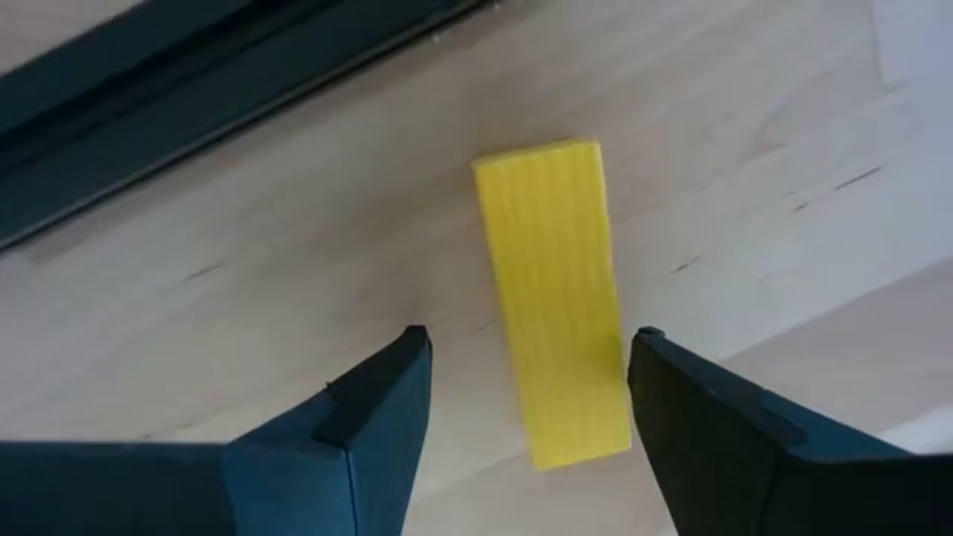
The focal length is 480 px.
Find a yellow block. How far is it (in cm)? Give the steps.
Location: (554, 298)
Endpoints: (503, 314), (617, 294)
Apparent span = √((617 − 503)² + (314 − 294)²) = 116 px
Physical span ≈ 2.4 cm
Depth = focal length × physical span / apparent span = 480 × 2.4 / 116 = 9.9 cm
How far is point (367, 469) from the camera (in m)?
0.070
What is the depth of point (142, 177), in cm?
9.1
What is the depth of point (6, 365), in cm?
9.8
